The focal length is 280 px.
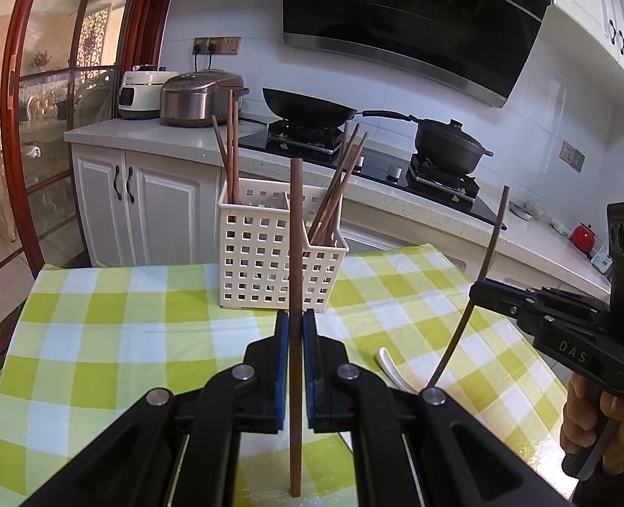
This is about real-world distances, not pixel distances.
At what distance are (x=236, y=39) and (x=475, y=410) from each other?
4.767ft

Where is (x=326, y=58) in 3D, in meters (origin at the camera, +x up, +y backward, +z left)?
(0.802, -0.936, -0.071)

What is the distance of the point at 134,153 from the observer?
69.0 cm

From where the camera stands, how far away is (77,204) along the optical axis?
0.93 meters

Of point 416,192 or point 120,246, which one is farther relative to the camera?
point 120,246

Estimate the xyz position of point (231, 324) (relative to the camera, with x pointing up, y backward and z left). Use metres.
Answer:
(-0.087, -0.320, 0.097)

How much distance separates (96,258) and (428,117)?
5.309 ft

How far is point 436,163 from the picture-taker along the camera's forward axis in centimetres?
73.6

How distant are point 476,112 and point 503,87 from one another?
0.636 feet

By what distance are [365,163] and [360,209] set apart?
211 mm

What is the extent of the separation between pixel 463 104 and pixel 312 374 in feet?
4.02

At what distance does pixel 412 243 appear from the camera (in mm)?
647

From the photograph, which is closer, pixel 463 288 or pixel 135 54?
pixel 463 288

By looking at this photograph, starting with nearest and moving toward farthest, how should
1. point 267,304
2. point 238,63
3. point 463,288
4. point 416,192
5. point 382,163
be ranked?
point 267,304 < point 463,288 < point 416,192 < point 382,163 < point 238,63

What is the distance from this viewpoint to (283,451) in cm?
20.4

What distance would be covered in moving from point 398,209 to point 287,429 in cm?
49.7

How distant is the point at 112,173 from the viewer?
74.6 cm

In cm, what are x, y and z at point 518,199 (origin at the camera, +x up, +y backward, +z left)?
(24.5, -100.4, -96.4)

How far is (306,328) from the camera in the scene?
0.11 m

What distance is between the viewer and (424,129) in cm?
72.3

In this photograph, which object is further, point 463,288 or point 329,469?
point 463,288

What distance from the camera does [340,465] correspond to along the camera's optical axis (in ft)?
0.65

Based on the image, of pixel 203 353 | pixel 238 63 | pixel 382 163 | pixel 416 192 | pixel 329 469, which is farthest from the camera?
pixel 238 63
